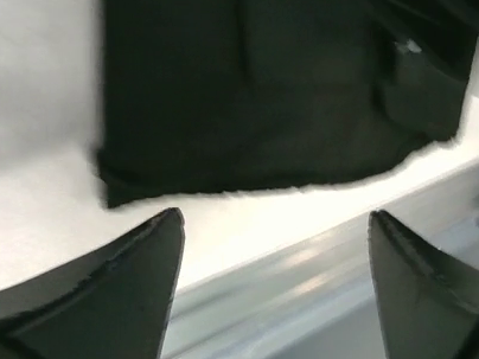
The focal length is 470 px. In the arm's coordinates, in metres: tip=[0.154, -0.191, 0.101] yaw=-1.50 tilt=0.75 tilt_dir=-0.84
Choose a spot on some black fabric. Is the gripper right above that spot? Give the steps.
Black fabric: at (293, 18)
Spot straight below the gripper: (171, 133)
Offset right in the picture ≈ 0.064 m
Offset up in the picture ≈ 0.047 m
Picture right, in the arm's axes = (cos(yaw), sin(yaw)) = (cos(-1.50), sin(-1.50)) = (0.071, -0.997)
Picture up, in the arm's axes = (-sin(yaw), cos(yaw)) = (0.997, 0.071)
Move = offset right × picture right + offset up × picture up = 0.064 × (0.071, -0.997) + 0.047 × (0.997, 0.071) = (0.051, -0.060) m
New position = tip + move = (0.154, -0.191) + (0.051, -0.060) = (0.205, -0.251) m
Length of the move = √(0.051² + (-0.060)²) = 0.079 m
Lined up (within 0.02 m)? 0.079 ≥ 0.02, so no
